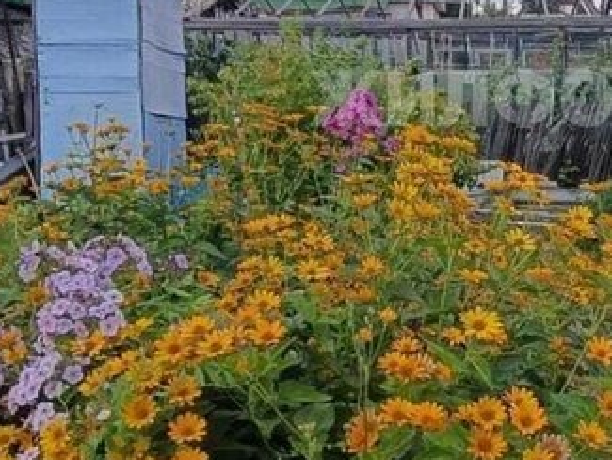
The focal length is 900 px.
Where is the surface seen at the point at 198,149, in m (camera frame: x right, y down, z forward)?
(-0.32, -0.26, 3.04)

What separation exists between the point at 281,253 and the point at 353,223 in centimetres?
37

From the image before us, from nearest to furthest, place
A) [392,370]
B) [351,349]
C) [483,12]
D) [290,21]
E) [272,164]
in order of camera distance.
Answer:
1. [392,370]
2. [351,349]
3. [272,164]
4. [290,21]
5. [483,12]

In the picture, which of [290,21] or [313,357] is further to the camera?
[290,21]

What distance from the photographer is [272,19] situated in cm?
987

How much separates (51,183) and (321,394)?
1.82 metres

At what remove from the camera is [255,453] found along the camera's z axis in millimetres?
1445

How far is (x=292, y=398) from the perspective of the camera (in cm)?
135

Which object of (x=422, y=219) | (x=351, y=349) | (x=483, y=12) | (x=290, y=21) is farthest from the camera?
(x=483, y=12)

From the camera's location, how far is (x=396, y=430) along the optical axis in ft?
4.11

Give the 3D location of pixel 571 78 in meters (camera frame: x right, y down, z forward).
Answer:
(2.32, -1.33, 7.63)

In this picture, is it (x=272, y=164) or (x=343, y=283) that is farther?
(x=272, y=164)

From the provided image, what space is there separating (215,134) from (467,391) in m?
2.14

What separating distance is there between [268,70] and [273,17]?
6.14 m

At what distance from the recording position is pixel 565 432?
1.32 m

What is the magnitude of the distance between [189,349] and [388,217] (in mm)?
766

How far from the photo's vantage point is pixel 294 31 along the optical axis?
19.6 ft

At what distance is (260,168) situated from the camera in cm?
322

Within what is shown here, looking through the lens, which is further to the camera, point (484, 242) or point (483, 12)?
point (483, 12)

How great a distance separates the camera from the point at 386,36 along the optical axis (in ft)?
33.8

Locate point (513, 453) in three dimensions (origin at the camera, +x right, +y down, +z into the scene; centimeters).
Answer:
(29, 31, 123)

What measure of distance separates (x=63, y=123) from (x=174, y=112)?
2.29 feet

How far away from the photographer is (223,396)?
151 cm
